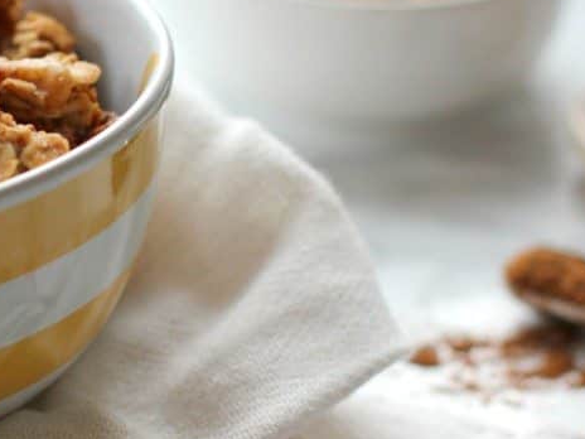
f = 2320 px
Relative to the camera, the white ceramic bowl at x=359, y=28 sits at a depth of 618 mm.
